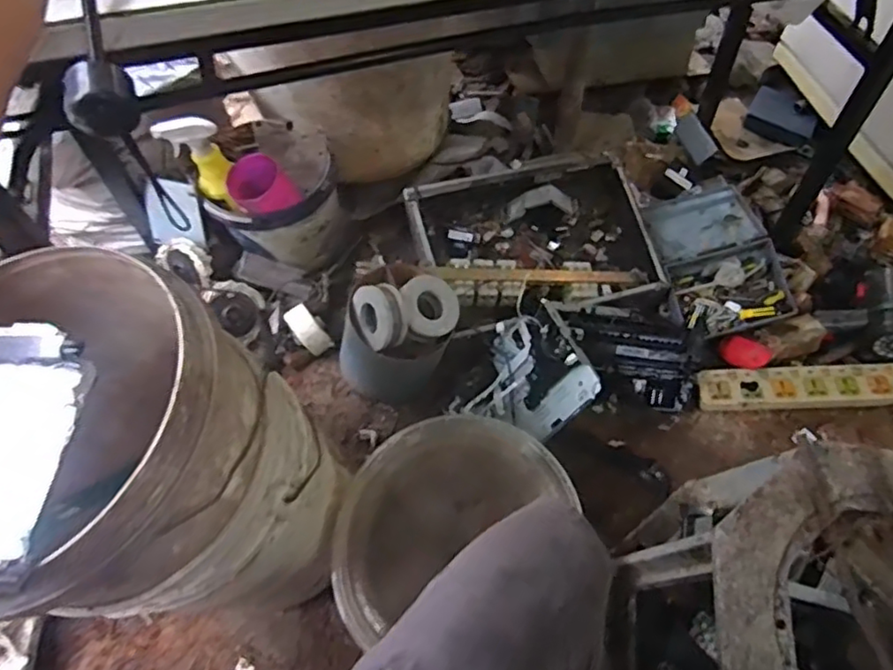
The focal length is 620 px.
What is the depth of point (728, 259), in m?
1.163
